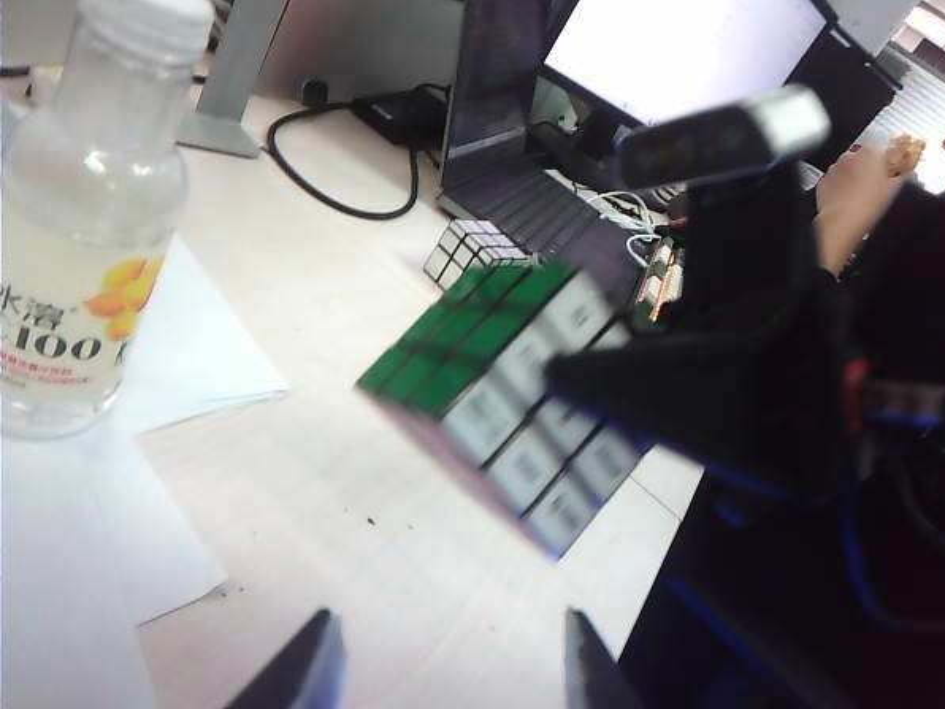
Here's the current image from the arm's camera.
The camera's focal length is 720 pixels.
Please give the horizontal and the vertical move that line up the jaws with the bottle.
A) 146 mm to the left, 6 mm up B) 146 mm to the right, 6 mm up
Answer: A) 146 mm to the left, 6 mm up
How much further along its pointing direction must the tool tip go to reach the level of the bottle?
A) 96 mm B) 48 mm C) 190 mm D) 375 mm
Answer: C) 190 mm
